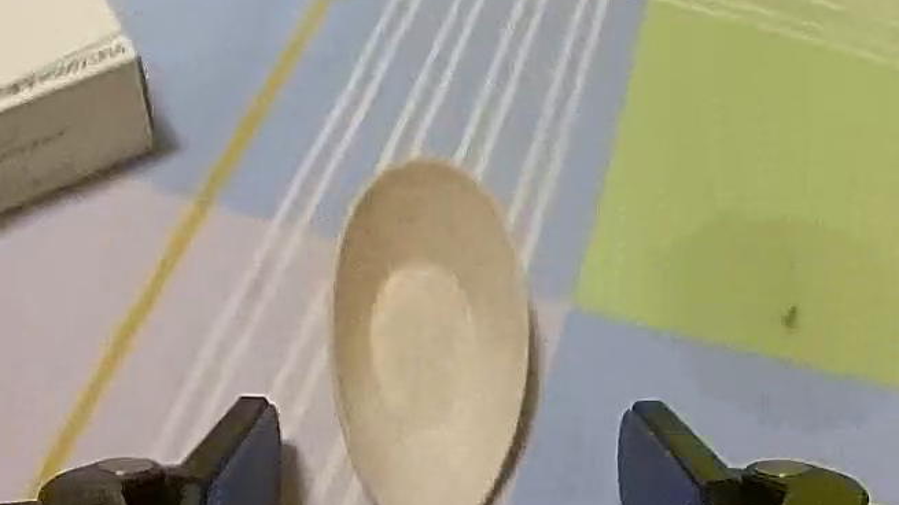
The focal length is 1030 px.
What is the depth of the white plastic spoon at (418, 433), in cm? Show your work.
True size ≈ 2.9 cm
Edge pixels: (345, 433), (516, 433)
Apparent size = 516 − 345 = 171 px
Distance from the camera = focal length × true size / apparent size = 1030 × 2.9 / 171 = 17.5 cm
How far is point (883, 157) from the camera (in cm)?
22.3
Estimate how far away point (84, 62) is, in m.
0.19
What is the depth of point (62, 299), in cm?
18.4
